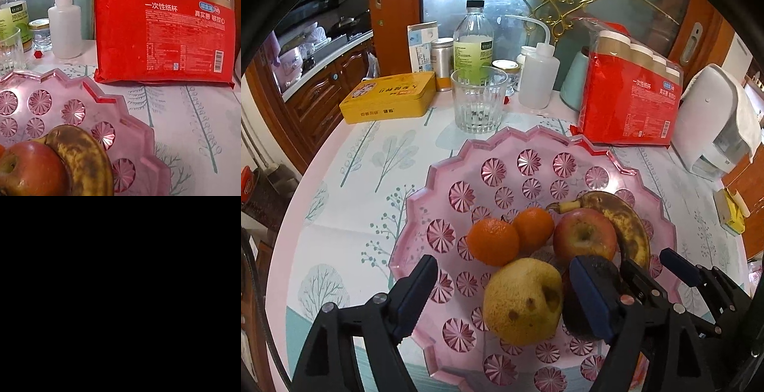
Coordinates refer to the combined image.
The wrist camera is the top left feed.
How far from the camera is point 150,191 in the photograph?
0.395ft

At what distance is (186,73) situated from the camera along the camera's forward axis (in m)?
0.313

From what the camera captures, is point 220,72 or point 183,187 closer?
point 183,187

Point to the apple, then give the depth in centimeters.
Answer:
(31, 175), 11.8 centimeters

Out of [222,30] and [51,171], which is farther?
[222,30]

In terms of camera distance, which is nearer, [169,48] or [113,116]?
[113,116]

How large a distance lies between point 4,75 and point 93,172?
0.160 m

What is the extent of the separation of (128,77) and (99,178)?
191mm

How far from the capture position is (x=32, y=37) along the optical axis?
37.2 centimetres

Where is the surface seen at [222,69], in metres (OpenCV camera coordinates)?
(0.199, -0.068, 0.335)

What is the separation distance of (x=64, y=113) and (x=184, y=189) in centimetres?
15.9

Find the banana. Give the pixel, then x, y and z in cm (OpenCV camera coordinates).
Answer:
(85, 185), at (-2.4, 6.1, 12.2)

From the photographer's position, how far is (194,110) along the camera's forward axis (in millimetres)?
300

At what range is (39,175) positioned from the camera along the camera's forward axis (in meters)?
0.121

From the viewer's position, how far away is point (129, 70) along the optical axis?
11.37 inches

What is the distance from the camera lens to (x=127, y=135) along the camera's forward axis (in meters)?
0.162

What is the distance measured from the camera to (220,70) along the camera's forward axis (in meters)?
0.334

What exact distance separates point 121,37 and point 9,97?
17.1cm

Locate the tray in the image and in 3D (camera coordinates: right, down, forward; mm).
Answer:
[144, 129], at (19, 25, 154)

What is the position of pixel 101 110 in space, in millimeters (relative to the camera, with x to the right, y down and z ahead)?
(-18, 11, 183)
